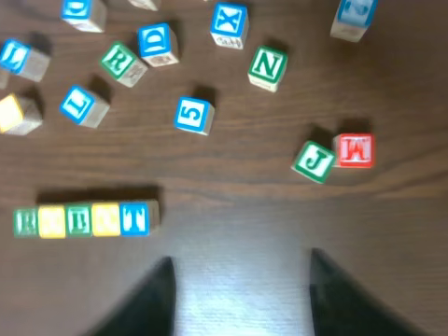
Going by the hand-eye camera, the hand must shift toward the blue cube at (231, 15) up.
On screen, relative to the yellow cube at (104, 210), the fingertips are lower.
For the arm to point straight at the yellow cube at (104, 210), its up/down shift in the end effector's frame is 95 mm down.
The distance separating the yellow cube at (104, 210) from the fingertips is 246 mm.
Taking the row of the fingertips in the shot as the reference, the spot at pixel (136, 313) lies below it.
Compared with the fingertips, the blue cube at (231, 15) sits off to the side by 4 mm to the left.
